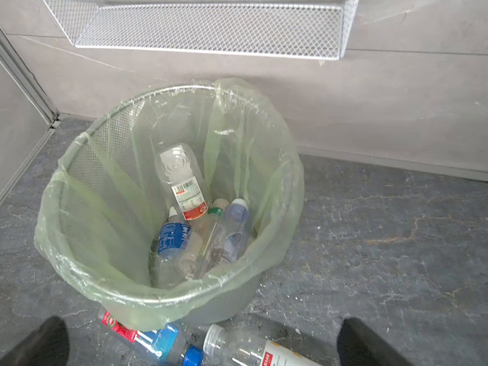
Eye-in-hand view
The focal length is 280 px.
- Looking down from my wrist, is the bin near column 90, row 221 off to my left? (yes/no)
- Yes.
